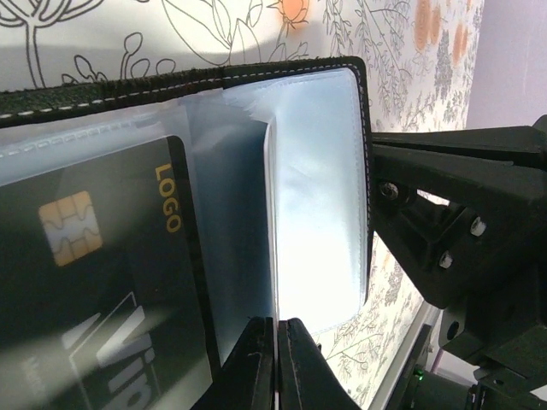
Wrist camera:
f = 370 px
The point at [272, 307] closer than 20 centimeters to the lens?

yes

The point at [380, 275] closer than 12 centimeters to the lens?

no

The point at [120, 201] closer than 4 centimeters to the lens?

no

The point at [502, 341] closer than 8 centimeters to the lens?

no

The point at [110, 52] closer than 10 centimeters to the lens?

yes

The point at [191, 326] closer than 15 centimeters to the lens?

yes

